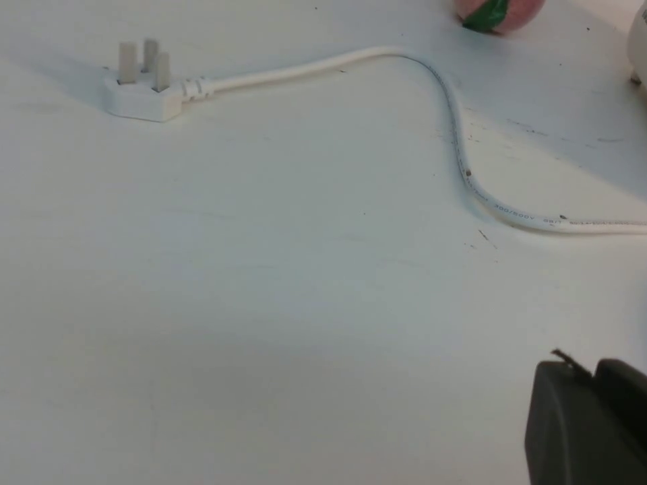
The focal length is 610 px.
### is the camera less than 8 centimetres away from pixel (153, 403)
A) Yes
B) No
B)

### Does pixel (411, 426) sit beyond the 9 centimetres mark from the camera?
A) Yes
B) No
A)

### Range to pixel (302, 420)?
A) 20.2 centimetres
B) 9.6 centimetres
A)

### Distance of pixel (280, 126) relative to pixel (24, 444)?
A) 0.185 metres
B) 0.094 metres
A)

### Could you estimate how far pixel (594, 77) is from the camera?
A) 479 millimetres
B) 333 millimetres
A)

